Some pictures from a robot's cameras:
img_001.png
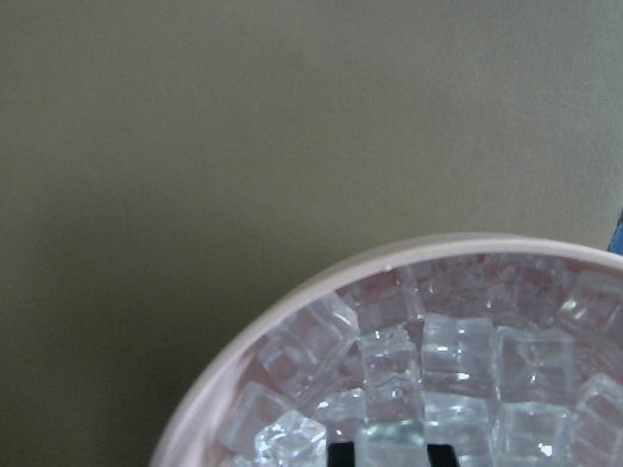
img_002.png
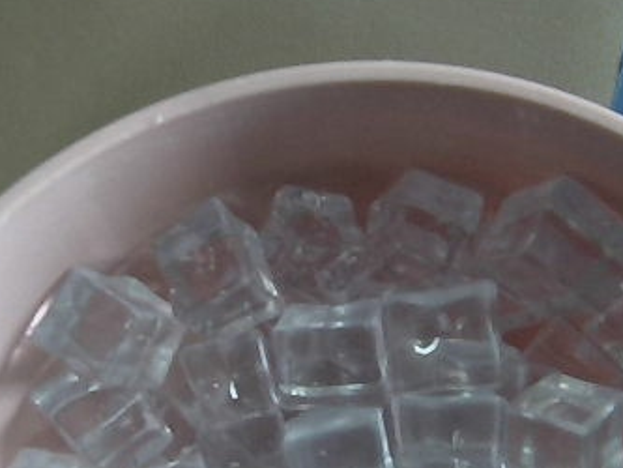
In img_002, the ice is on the left.
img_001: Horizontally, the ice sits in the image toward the right.
